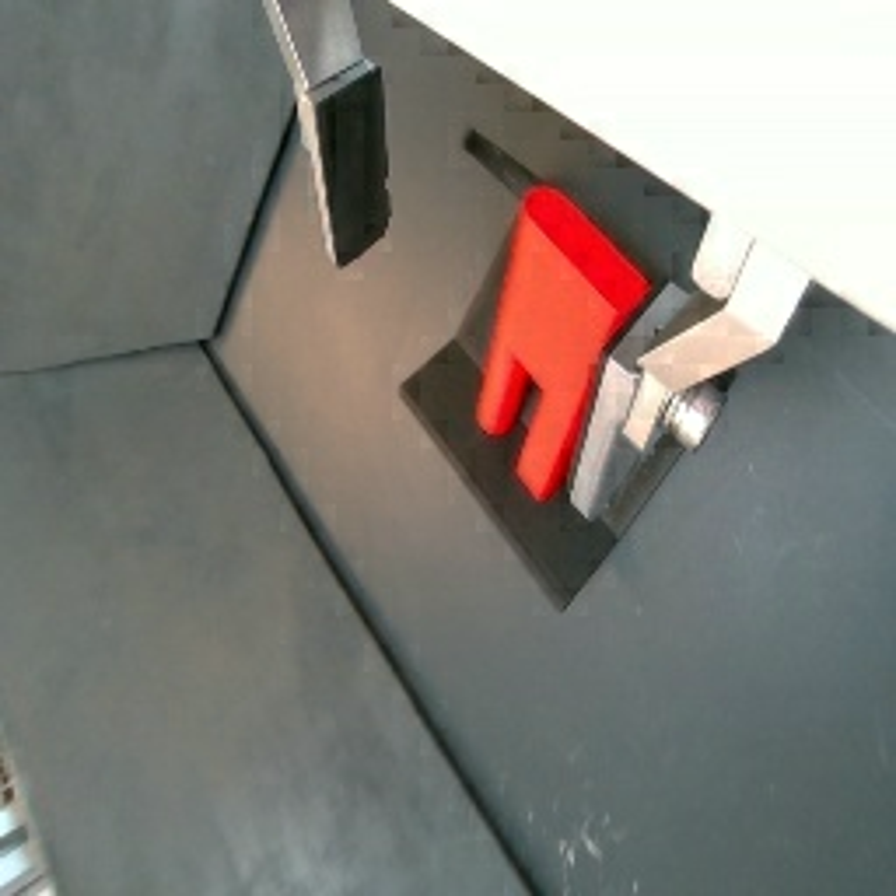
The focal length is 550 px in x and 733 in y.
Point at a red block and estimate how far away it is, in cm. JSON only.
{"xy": [568, 292], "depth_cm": 19.8}
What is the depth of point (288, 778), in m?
0.323
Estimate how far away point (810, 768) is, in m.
0.234
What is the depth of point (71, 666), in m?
0.348
